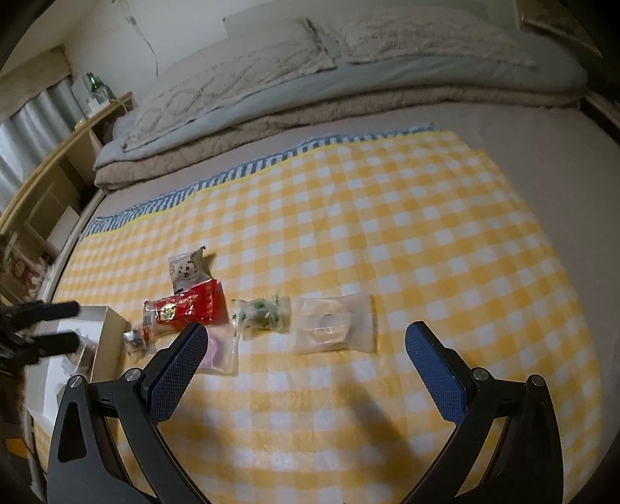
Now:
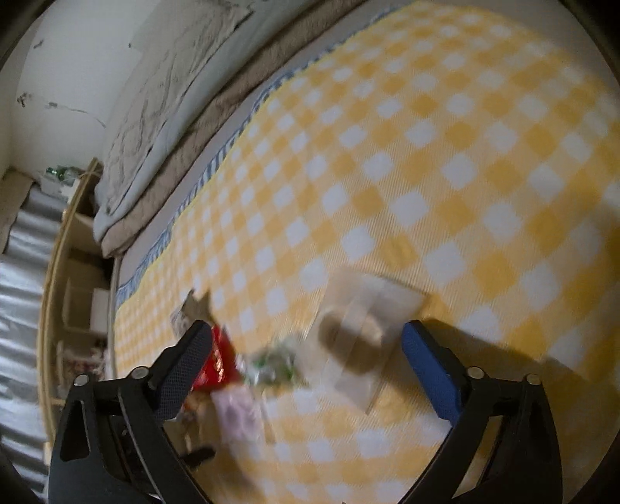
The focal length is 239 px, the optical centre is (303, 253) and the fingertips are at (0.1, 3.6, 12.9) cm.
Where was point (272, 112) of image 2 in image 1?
[317, 159]
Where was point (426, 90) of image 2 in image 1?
[416, 197]
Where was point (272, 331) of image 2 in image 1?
[266, 292]
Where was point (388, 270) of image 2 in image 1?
[357, 279]
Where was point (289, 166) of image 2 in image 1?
[315, 201]
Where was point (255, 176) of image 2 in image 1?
[286, 194]
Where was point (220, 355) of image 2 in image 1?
[212, 300]
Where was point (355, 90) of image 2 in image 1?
[376, 175]
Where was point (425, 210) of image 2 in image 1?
[386, 257]
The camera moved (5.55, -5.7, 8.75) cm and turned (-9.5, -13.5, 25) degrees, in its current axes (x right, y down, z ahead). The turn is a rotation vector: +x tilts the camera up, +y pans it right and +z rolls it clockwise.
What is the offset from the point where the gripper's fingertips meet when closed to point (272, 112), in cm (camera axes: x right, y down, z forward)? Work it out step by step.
Same point in image 1: (317, 159)
Lens distortion: large, but it has little effect on this depth
With the camera's turn undone = (317, 159) rotated by (9.5, 13.5, -25) degrees = (322, 98)
Shift in x = 322 - 272 = 50 px
Pixels from centre = 322 - 303 = 19 px
Depth = (focal length · move right - pixels from centre · move ahead) / shift = (239 · 5.55 - 19 · 8.75) / 50 = (1326.45 - 166.25) / 50 = 1160.2 / 50 = 23.2 cm
Right of the camera ≈ -3.4 cm
Down from the camera ≈ -15.8 cm
From the fingertips = (right, down, depth) - fingertips = (-3.4, -15.8, 23.2) - (0.1, 3.6, 12.9) = (-3.5, -19.4, 10.3) cm
Between the fingers? no
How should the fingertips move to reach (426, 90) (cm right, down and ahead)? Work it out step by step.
Same point in image 1: (416, 197)
Lens distortion: too large to triangulate
Depth ≈ 12.7 cm
Right of the camera ≈ 9.0 cm
Down from the camera ≈ -11.9 cm
From the fingertips = (right, down, depth) - fingertips = (9.0, -11.9, 12.7) - (0.1, 3.6, 12.9) = (8.9, -15.5, -0.2) cm
Between the fingers? no
